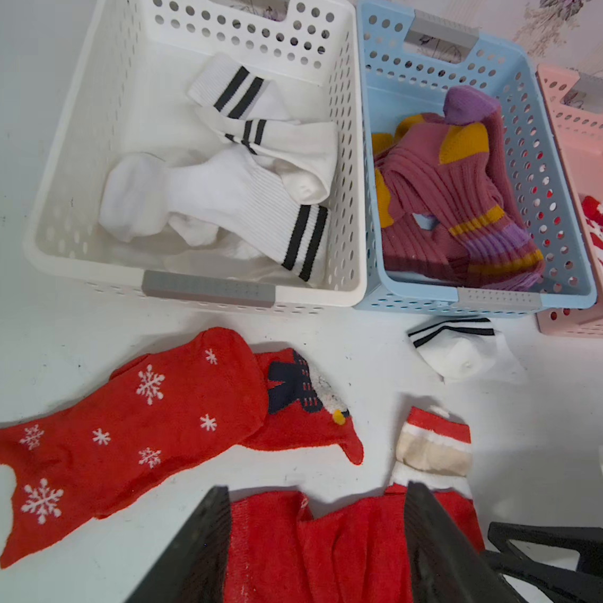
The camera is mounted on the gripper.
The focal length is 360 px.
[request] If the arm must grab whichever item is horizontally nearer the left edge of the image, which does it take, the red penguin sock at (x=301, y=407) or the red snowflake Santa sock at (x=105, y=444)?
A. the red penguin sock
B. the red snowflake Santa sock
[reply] B
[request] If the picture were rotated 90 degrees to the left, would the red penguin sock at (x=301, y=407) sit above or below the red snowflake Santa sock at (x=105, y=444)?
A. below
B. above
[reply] B
